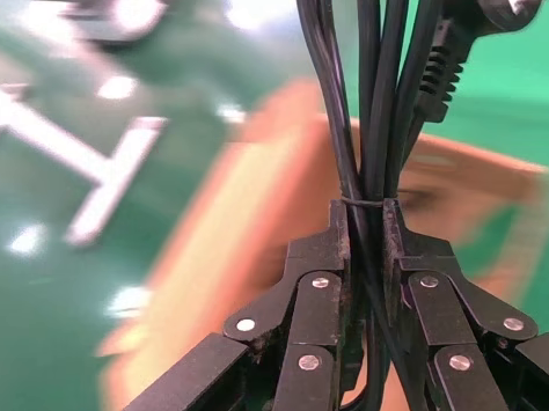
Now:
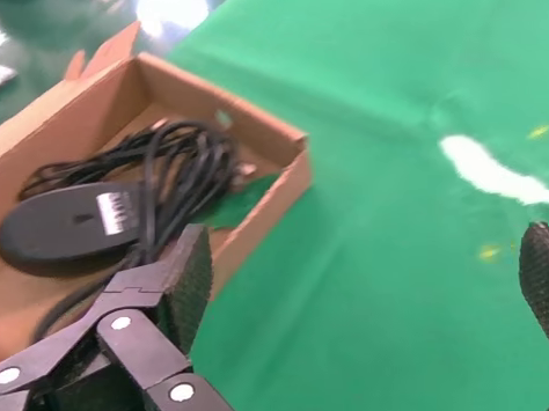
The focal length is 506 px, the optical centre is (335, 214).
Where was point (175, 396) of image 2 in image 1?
on the gripper
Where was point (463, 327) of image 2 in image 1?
out of view
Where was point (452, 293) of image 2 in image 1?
out of view
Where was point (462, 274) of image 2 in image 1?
out of view
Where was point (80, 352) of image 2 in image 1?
on the gripper
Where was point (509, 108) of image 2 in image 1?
out of view
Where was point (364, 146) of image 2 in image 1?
out of view
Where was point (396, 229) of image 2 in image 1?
out of view
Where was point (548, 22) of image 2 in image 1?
out of view
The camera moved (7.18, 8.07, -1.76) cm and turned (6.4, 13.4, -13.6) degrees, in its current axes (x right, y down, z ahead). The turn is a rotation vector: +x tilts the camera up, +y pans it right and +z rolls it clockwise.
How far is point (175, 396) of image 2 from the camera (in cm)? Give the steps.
In image 1: it moves with the camera, so can't triangulate
Depth ~ 8.8 cm
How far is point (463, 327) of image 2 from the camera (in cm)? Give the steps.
In image 1: out of view, so can't triangulate
Depth ~ 33.2 cm
